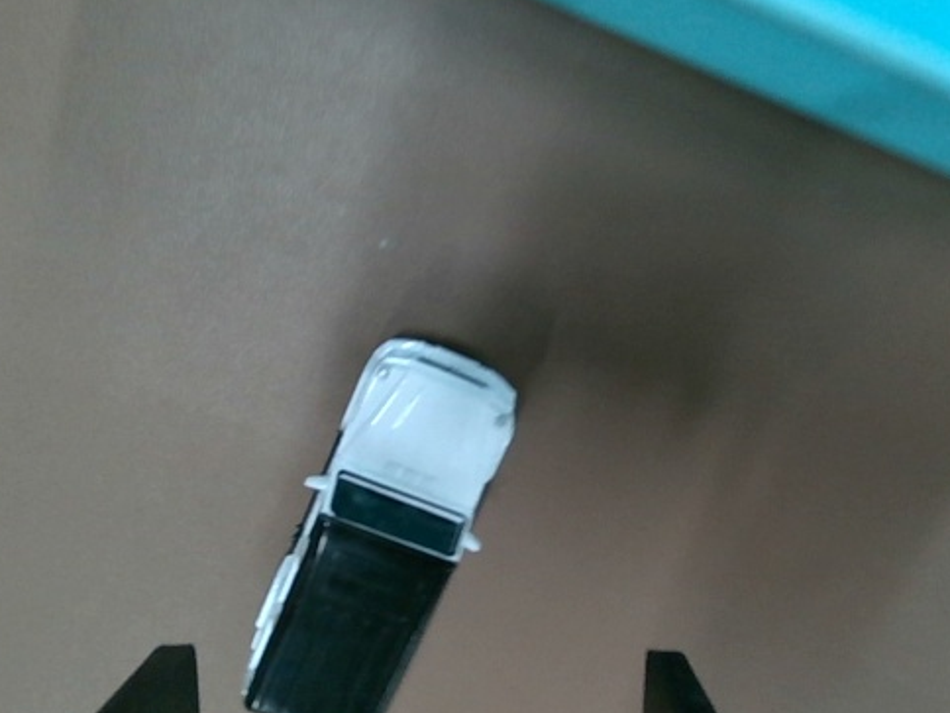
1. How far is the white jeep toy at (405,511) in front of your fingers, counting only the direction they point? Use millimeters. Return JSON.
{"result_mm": 60}
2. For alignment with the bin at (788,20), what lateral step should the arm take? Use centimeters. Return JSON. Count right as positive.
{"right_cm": 6.7}
